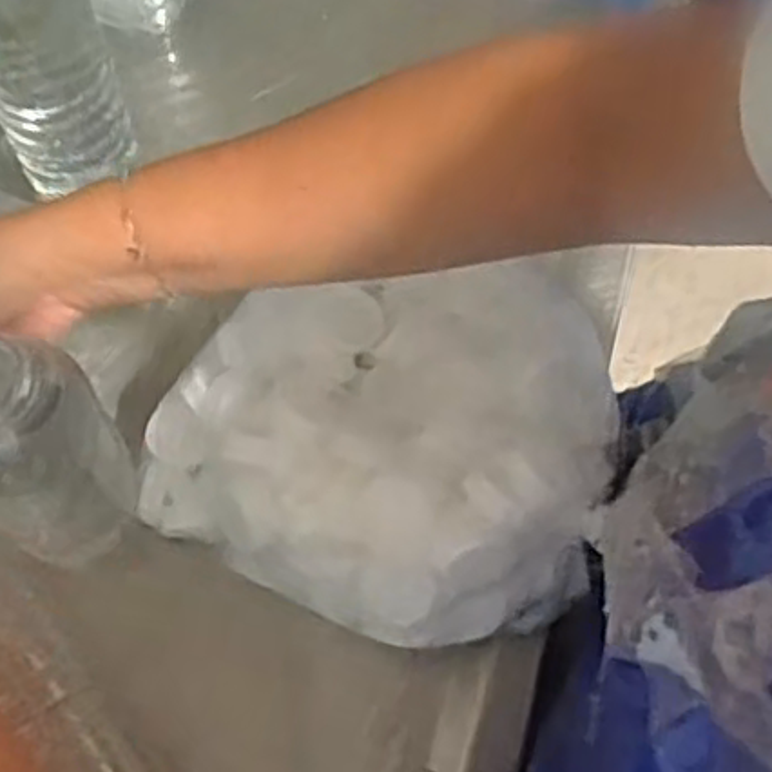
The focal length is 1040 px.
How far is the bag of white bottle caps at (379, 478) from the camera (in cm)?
45.7
